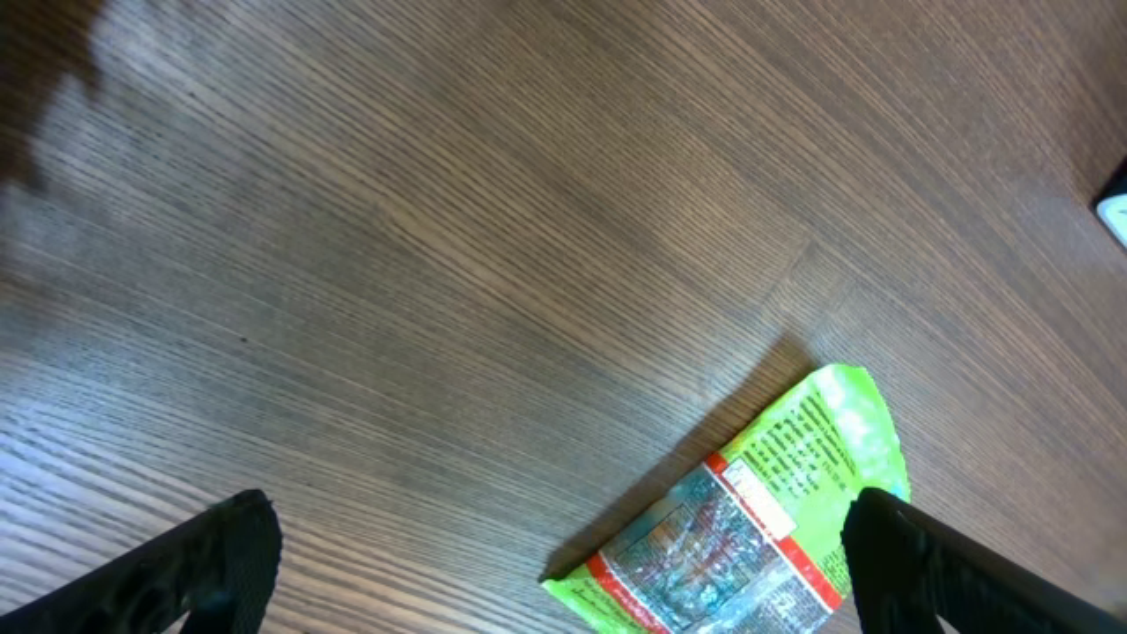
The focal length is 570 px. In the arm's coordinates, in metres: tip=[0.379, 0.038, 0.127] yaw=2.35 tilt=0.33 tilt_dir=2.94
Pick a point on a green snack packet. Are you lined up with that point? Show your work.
Green snack packet: at (726, 562)
Going straight down, the gripper lands at: (466, 309)
Offset right in the image ≈ 0.115 m
Offset up in the image ≈ -0.128 m
Image right, in the arm's axes = (cos(yaw), sin(yaw)) = (cos(2.35), sin(2.35)) = (-0.703, 0.711)
Image up, in the arm's axes = (-sin(yaw), cos(yaw)) = (-0.711, -0.703)
Move = offset right × image right + offset up × image up = 0.115 × (-0.703, 0.711) + (-0.128) × (-0.711, -0.703) = (0.010, 0.172) m
Goal = tip + move = (0.379, 0.038) + (0.010, 0.172) = (0.389, 0.210) m
Length of the move = √(0.010² + 0.172²) = 0.172 m
Lined up (within 0.02 m)? 0.172 ≥ 0.02, so no
